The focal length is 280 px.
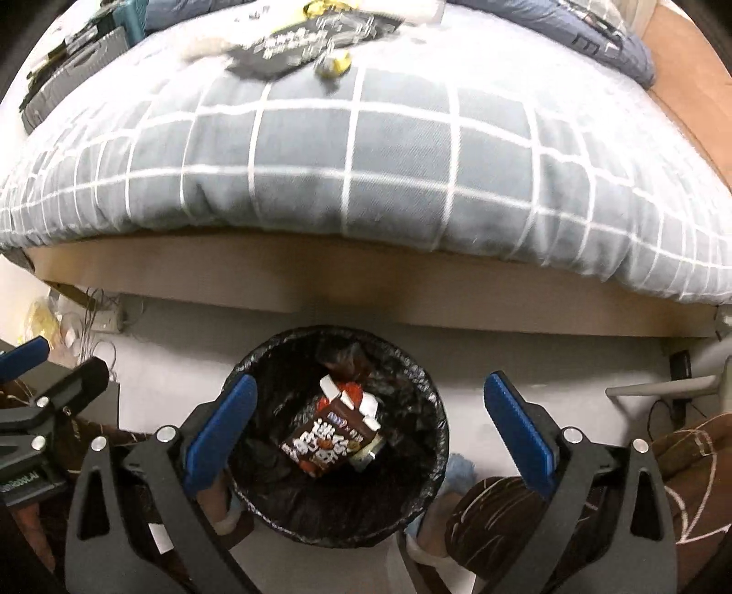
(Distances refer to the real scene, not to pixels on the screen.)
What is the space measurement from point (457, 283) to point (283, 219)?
159 mm

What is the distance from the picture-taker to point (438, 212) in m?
0.132

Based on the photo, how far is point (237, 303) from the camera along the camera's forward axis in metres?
0.334

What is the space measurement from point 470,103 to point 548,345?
0.665 m

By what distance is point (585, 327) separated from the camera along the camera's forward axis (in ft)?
1.069

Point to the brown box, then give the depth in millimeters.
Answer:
(328, 446), 405 millimeters

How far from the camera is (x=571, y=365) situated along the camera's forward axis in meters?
0.590

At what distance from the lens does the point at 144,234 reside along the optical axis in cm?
19.1

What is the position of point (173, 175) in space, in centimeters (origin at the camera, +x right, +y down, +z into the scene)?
(-11.4, -7.0, 12.1)

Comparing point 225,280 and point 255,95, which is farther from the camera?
point 225,280

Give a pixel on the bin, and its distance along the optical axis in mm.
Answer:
(431, 458), 292 mm

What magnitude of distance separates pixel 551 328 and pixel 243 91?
41.9cm

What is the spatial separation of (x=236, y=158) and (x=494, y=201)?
0.135 meters

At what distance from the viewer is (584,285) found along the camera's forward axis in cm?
22.0

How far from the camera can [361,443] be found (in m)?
0.398

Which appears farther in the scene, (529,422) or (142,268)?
(142,268)

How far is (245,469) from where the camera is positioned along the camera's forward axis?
29.2 centimetres

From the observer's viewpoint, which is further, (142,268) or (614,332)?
(614,332)

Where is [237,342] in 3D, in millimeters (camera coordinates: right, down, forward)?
(-301, 99, 573)
